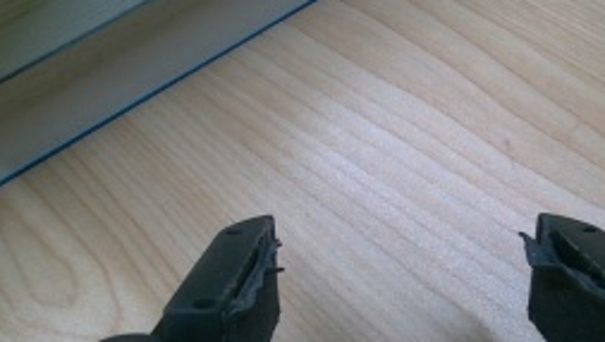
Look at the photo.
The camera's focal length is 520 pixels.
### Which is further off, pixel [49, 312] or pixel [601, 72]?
pixel [601, 72]

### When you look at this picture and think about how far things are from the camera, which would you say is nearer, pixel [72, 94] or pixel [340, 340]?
pixel [340, 340]

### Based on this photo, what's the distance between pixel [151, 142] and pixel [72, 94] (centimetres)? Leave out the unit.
2.2

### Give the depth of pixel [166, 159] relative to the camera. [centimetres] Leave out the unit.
14.4

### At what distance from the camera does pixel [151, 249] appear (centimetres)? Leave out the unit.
12.9

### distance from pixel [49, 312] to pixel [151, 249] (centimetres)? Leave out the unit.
2.6

